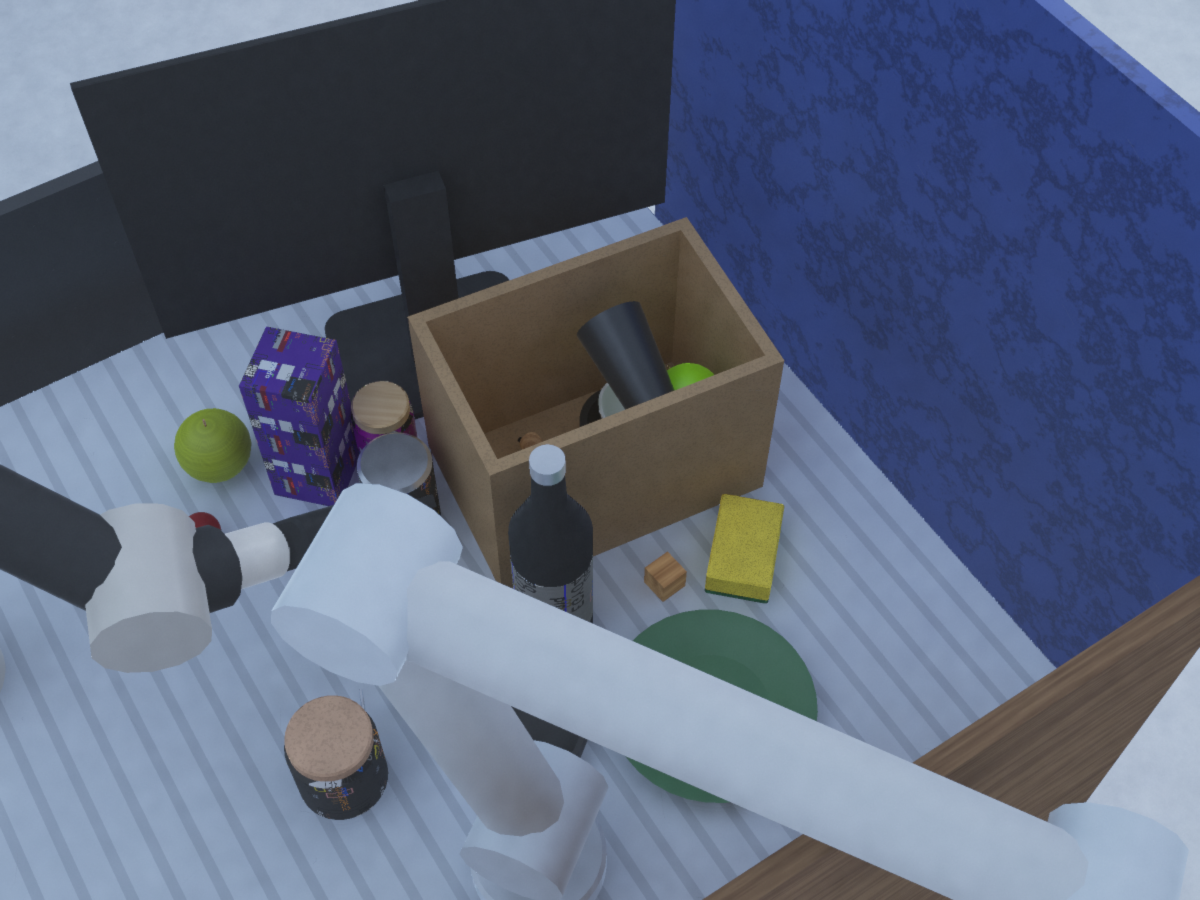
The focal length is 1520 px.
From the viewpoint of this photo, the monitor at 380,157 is 1.44 meters away.
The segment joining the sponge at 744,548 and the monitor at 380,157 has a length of 0.52 meters.
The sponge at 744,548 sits 1.52 meters from the camera.
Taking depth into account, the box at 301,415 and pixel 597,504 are 0.30 meters apart.
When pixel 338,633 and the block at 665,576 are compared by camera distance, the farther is the block at 665,576.
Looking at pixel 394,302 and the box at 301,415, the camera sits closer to the box at 301,415.
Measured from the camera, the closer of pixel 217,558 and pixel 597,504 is pixel 217,558.
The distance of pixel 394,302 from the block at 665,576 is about 0.47 meters.
